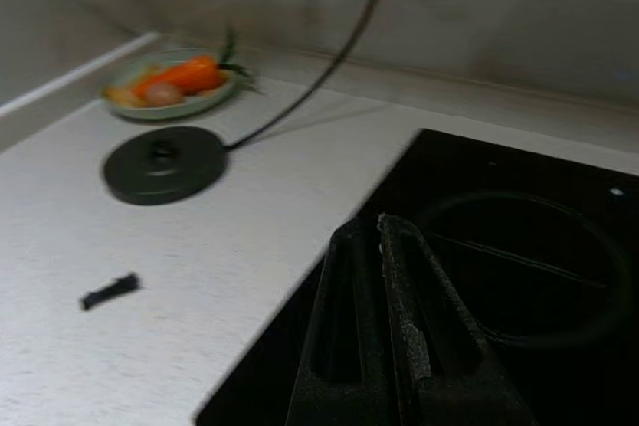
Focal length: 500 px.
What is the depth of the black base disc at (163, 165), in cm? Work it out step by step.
Physical span ≈ 13.0 cm
Opposite edges: (106, 182), (224, 148)
Apparent span = sqrt((224 - 106)^2 + (182 - 148)^2) = 123 px
Distance from the camera = focal length * physical span / apparent span = 500 * 13.0 / 123 = 52.8 cm
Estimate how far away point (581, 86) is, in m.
0.560
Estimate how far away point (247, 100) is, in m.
0.671
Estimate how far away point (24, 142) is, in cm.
62.3
